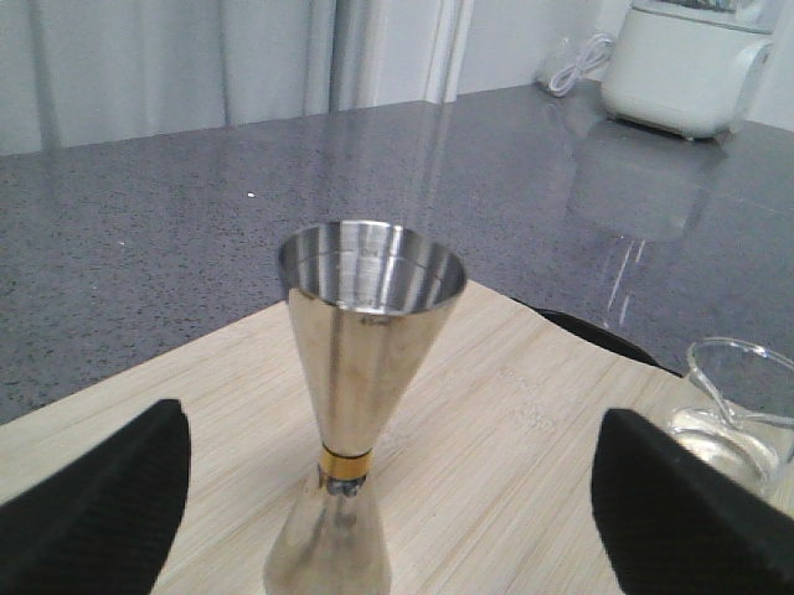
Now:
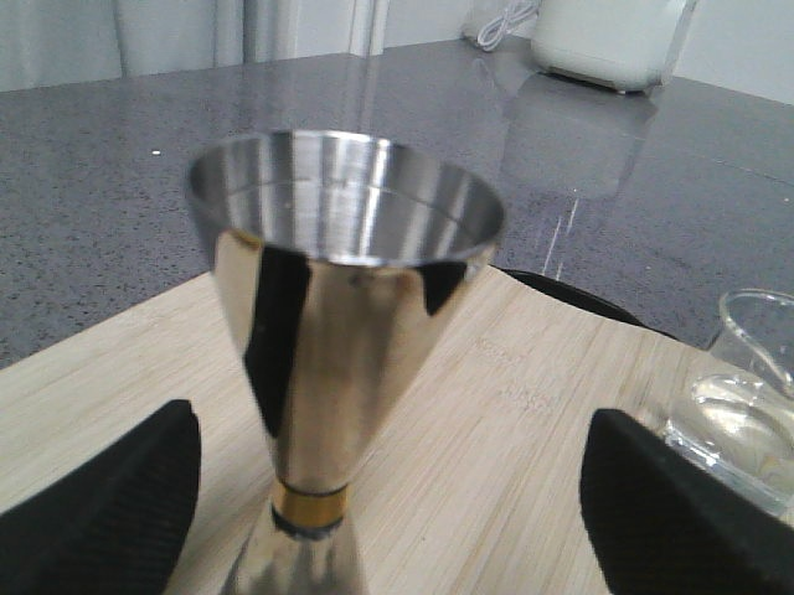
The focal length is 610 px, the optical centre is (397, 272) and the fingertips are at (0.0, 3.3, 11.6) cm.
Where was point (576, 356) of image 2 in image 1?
[586, 386]
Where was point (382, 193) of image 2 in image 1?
[396, 260]
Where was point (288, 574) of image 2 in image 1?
[326, 512]
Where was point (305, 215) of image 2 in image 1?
[348, 273]
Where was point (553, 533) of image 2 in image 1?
[539, 521]
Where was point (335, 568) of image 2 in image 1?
[357, 511]
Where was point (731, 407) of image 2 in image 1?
[706, 436]
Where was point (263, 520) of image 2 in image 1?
[312, 474]
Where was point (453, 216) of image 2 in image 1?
[439, 277]
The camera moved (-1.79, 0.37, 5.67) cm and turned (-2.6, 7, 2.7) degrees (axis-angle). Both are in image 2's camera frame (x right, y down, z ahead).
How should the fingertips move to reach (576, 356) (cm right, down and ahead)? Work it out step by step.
Same point in image 1: (586, 386)
Lens distortion: small
With the camera's turn undone = (586, 386) rotated by (2.6, -7, -2.7) degrees = (510, 348)
Shift in x = 510 − 576 = -66 px
Pixels from centre = 510 − 397 = 113 px
Depth = (focal length × move right − pixels from centre × move ahead) / shift = (610 × (-1.79) − 113 × 5.67) / (-66) = (-1091.9 − 640.71) / (-66) = -1732.61 / (-66) = 26.3 cm
Right of the camera = (x − centre x) × depth / focal length = (576 − 397) × 26.3 / 610 = 7.7 cm
Down from the camera = (y − centre y) × depth / focal length = (356 − 272) × 26.3 / 610 = 3.6 cm
From the fingertips = (right, down, depth) − fingertips = (7.7, 3.6, 26.3) − (0.0, 3.3, 11.6) = (7.7, 0.3, 14.7) cm
Is that point where the fingertips would close? no
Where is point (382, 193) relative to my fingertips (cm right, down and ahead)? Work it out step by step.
Same point in image 1: (396, 260)
Lens distortion: small
With the camera's turn undone = (396, 260) rotated by (2.6, -7, -2.7) degrees = (320, 234)
Shift in x = 320 − 382 = -62 px
Pixels from centre = 320 − 397 = -77 px
Depth = (focal length × move right − pixels from centre × move ahead) / shift = (610 × (-1.79) − (-77) × 5.67) / (-62) = (-1091.9 − (-436.59)) / (-62) = -655.31 / (-62) = 10.6 cm
Right of the camera = (x − centre x) × depth / focal length = (382 − 397) × 10.6 / 610 = -0.3 cm
Down from the camera = (y − centre y) × depth / focal length = (193 − 272) × 10.6 / 610 = -1.4 cm
From the fingertips = (right, down, depth) − fingertips = (-0.3, -1.4, 10.6) − (0.0, 3.3, 11.6) = (-0.3, -4.7, -1.0) cm
Is that point where the fingertips would close? no
